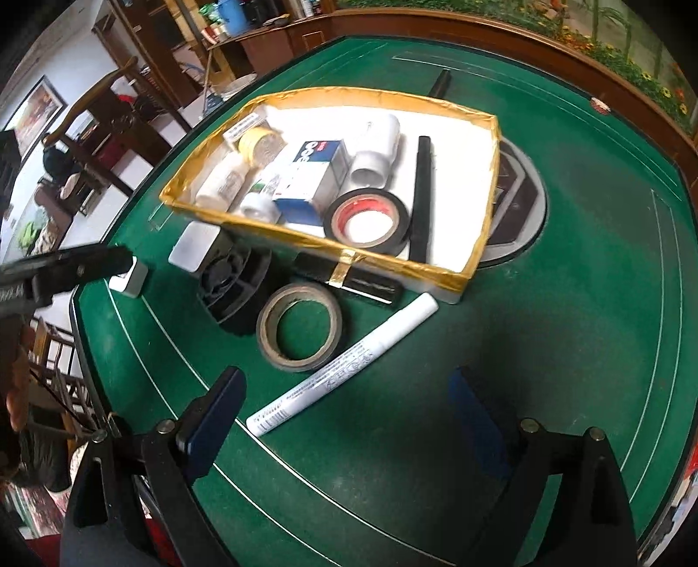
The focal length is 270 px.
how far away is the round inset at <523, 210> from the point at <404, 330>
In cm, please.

14.6cm

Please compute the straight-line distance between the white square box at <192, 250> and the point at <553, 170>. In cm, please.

35.4cm

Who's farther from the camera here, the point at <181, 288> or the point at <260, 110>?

the point at <260, 110>

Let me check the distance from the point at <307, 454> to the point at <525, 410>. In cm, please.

14.3cm

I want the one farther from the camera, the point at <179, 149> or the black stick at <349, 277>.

the point at <179, 149>

